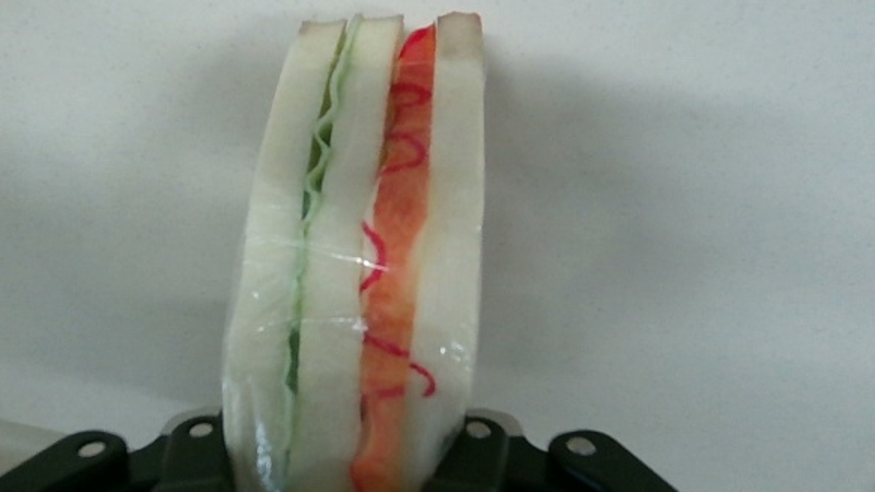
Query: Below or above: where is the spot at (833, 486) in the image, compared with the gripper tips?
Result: below
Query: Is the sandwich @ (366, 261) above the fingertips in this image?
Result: yes
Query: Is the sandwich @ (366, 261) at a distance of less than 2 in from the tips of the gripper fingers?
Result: no
